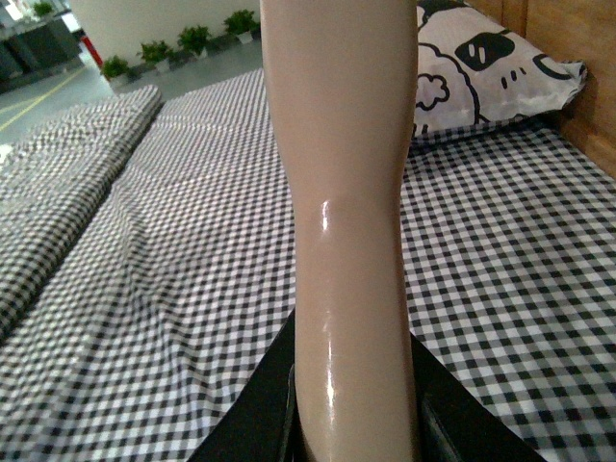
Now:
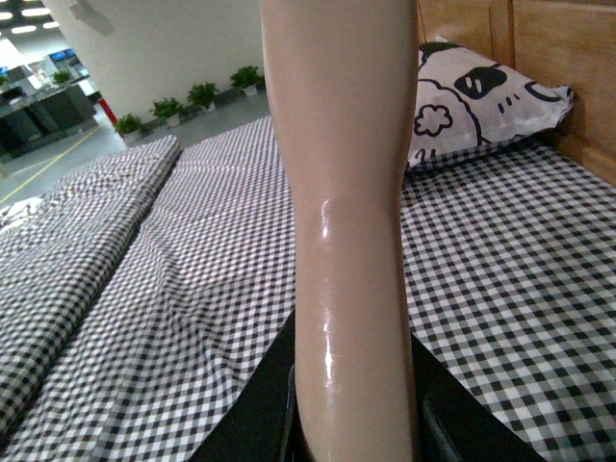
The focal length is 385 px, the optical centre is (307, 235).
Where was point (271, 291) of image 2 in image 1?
[239, 271]
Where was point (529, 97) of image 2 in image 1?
[537, 72]
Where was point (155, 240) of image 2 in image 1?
[125, 203]
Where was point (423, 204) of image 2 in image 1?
[408, 185]
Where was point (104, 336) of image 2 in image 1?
[63, 308]
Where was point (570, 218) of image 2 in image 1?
[565, 214]
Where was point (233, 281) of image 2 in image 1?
[201, 257]
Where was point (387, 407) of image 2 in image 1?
on the gripper
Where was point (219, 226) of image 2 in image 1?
[193, 193]
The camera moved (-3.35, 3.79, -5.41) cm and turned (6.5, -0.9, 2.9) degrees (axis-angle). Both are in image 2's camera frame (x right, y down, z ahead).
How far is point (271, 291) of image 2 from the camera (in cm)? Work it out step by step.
In image 1: (239, 271)
Lens distortion: small
Corrected for the turn = (239, 271) rotated by (-6.5, 0.9, -2.9) degrees = (247, 319)
Disparity in y = 319 - 291 = 28 px
Pixels from centre = 319 - 235 = 84 px
Depth = (focal length * move down - pixels from centre * move ahead) / disparity = (385 * 3.79 - 84 * (-5.41)) / 28 = (1459.15 - (-454.44)) / 28 = 1913.59 / 28 = 68.3 cm
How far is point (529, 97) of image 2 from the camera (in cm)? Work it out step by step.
In image 1: (537, 72)
Lens distortion: small
Corrected for the turn = (537, 72) rotated by (-6.5, 0.9, -2.9) degrees = (528, 109)
Disparity in y = 109 - 97 = 12 px
Pixels from centre = 109 - 235 = -126 px
Depth = (focal length * move down - pixels from centre * move ahead) / disparity = (385 * 3.79 - (-126) * (-5.41)) / 12 = (1459.15 - 681.66) / 12 = 777.49 / 12 = 64.8 cm
